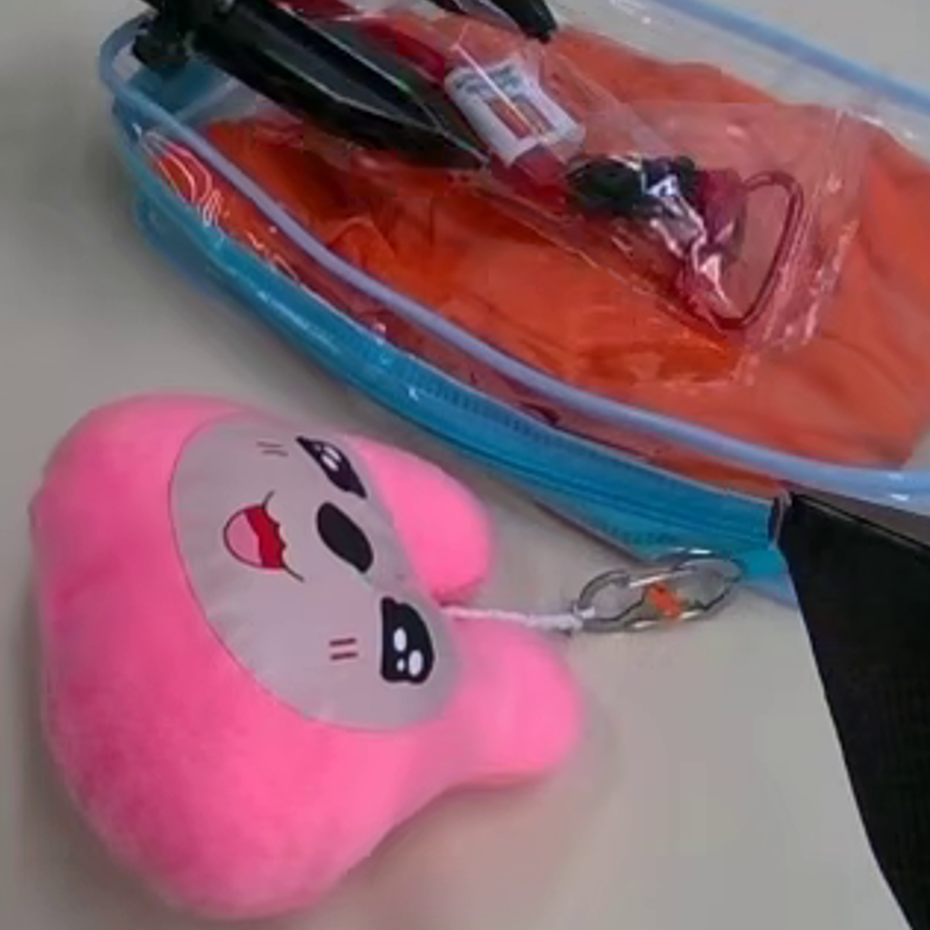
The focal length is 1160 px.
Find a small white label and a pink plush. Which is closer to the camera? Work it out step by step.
Small white label: pixel (504, 95), depth: about 29.8 cm
Pink plush: pixel (263, 681), depth: about 16.7 cm
Depths: 16.7 < 29.8
Closer: pink plush
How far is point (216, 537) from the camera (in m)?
0.179
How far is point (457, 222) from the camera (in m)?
0.290
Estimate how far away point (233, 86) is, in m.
0.325
